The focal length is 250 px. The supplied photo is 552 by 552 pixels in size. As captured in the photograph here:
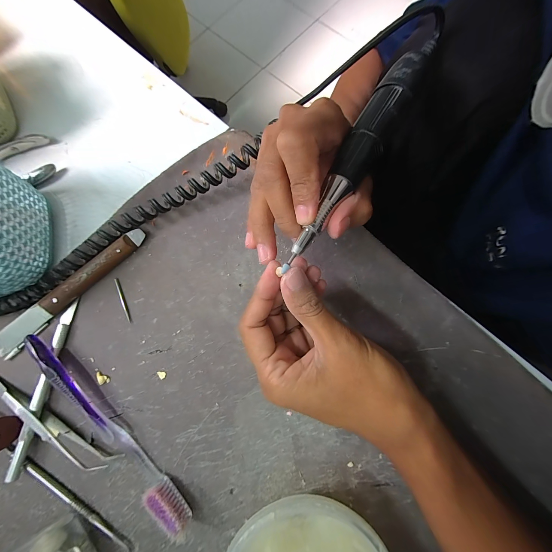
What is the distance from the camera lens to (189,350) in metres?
0.206

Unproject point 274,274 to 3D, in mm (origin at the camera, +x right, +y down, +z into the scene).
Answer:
(-1, -1, 151)

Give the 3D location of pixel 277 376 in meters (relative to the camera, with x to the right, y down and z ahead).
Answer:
(0.001, 0.060, 0.146)

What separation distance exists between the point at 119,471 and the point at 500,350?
0.311m

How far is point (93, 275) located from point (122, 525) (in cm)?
19.3

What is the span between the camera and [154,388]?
201 millimetres

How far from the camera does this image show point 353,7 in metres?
1.220

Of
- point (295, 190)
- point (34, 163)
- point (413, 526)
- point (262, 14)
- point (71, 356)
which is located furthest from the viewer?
point (262, 14)

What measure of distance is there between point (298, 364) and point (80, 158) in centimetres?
29.3

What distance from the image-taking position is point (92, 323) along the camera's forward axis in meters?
0.213

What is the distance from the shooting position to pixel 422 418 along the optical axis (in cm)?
13.3

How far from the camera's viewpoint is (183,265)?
0.221 m

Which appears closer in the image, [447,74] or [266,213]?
[266,213]

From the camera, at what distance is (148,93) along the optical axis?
0.871 feet

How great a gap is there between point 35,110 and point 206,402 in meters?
0.350

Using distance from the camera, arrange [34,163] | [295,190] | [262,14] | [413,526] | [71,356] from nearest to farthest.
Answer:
[295,190], [413,526], [71,356], [34,163], [262,14]

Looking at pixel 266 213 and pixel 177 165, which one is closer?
pixel 266 213

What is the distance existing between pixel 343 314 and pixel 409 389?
8.0 centimetres

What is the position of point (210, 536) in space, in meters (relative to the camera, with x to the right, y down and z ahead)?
(-0.047, 0.188, 0.177)

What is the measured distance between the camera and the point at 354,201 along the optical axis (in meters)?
0.149

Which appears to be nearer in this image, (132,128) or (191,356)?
(191,356)

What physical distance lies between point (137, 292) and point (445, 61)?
300mm

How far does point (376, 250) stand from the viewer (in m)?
0.217
